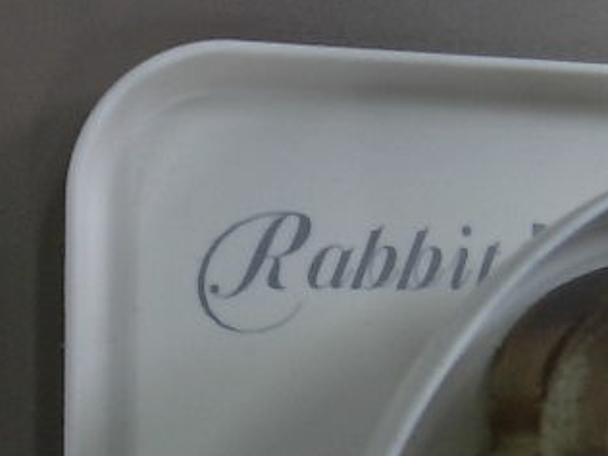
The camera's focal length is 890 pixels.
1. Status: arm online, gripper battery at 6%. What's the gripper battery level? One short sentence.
The gripper battery is at 6%.
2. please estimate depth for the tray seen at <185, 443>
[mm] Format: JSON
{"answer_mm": 194}
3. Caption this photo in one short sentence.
A round-rimmed dish partly covers the lettering on a white tray with rounded corners.
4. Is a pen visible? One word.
No
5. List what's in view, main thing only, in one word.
Tray
